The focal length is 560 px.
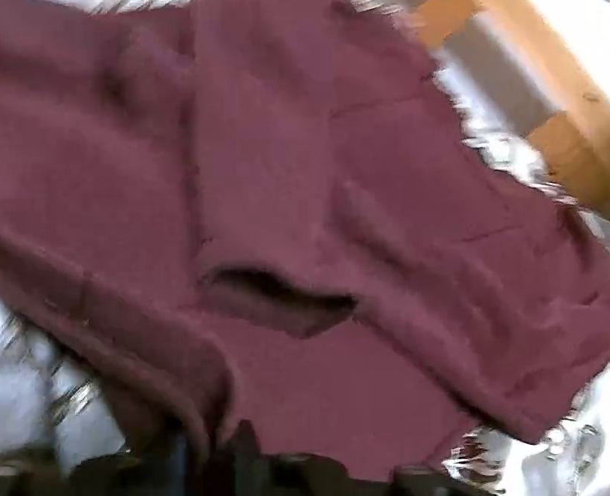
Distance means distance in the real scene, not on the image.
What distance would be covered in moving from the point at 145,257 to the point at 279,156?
11.3 cm

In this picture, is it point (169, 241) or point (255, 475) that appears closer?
point (255, 475)

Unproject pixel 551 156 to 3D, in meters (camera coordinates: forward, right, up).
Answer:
(0.579, 0.280, 0.106)

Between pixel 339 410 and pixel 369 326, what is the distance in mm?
65

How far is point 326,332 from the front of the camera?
0.885 ft

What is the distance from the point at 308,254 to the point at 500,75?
0.441 metres

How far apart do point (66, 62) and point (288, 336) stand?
175 mm

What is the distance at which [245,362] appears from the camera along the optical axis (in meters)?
0.224

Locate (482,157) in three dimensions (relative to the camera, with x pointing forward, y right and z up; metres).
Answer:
(0.495, 0.166, 0.084)

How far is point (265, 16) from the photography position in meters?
0.372

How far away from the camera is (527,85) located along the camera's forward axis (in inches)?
22.85

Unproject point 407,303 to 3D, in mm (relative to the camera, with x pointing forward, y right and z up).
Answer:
(322, 60, -31)

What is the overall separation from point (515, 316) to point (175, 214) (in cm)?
23.1

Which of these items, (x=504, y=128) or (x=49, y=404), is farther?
(x=504, y=128)

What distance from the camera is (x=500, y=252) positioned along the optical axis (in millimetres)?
393

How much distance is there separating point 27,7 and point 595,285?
44.9cm

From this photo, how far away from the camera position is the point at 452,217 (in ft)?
1.276

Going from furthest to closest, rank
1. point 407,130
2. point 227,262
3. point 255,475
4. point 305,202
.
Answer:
point 407,130 > point 305,202 > point 227,262 > point 255,475

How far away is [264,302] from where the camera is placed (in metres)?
0.242

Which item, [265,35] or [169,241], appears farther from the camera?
[265,35]

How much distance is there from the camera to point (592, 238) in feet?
1.475

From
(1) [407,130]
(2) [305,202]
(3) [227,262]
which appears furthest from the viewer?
(1) [407,130]

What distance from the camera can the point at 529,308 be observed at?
37.2cm
